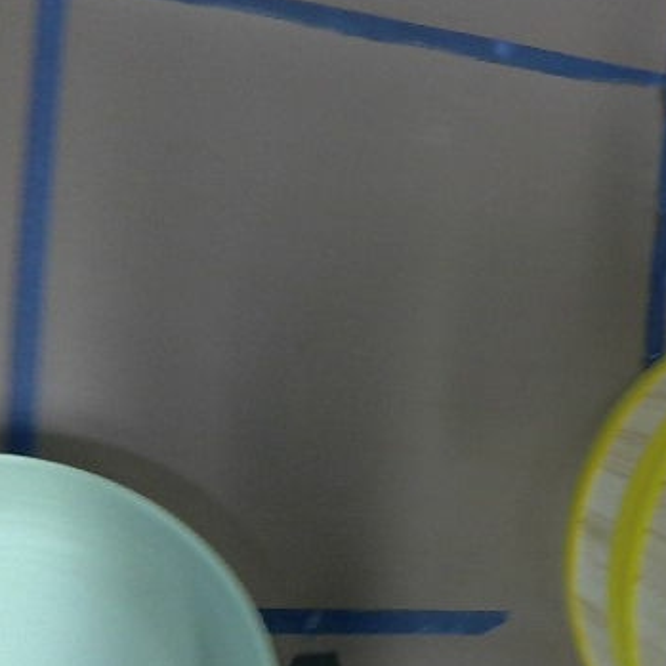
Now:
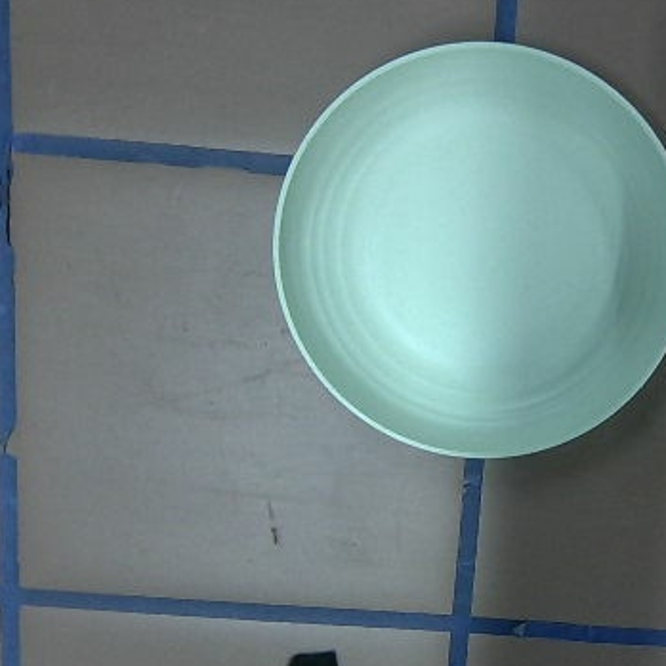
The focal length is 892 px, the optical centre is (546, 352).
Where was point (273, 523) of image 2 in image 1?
out of view
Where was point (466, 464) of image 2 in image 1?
out of view
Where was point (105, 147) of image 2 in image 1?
out of view
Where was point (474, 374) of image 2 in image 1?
out of view
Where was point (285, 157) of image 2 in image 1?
out of view
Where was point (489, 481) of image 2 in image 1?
out of view
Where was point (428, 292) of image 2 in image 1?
out of view
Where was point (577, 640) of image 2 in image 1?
out of view
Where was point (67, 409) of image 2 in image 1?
out of view
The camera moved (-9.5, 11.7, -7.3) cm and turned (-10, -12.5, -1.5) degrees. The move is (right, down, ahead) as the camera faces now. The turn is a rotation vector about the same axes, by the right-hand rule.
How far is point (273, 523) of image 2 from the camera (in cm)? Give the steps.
Same point in image 1: out of view, so can't triangulate
Estimated depth ≈ 47.1 cm
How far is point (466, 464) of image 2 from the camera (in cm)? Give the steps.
Same point in image 1: out of view, so can't triangulate
Estimated depth ≈ 47.1 cm
